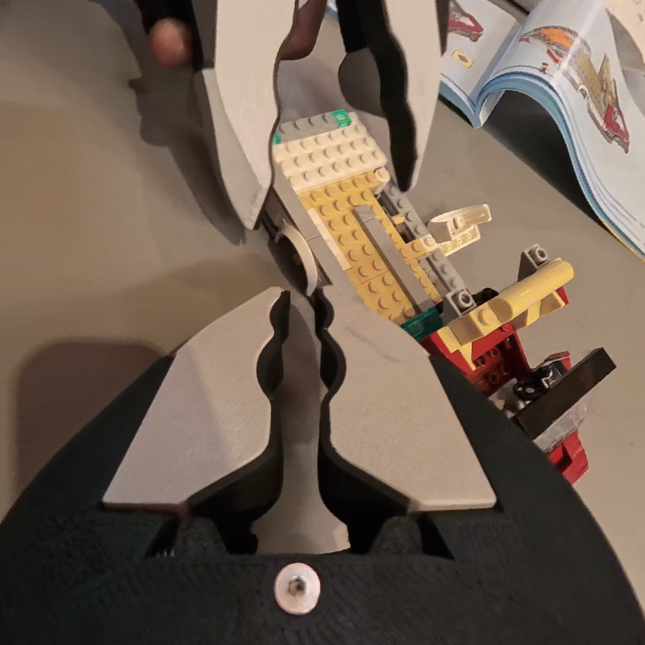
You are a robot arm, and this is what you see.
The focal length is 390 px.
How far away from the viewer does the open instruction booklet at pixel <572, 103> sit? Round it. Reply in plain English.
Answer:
About 24 centimeters from the camera.
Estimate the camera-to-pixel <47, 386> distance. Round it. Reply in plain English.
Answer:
13 centimeters from the camera.
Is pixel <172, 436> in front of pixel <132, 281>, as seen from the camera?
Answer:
Yes.
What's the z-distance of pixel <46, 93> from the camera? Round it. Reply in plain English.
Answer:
17 centimeters.
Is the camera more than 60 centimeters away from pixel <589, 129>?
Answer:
No.
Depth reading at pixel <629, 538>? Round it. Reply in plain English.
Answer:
Depth: 19 centimeters.
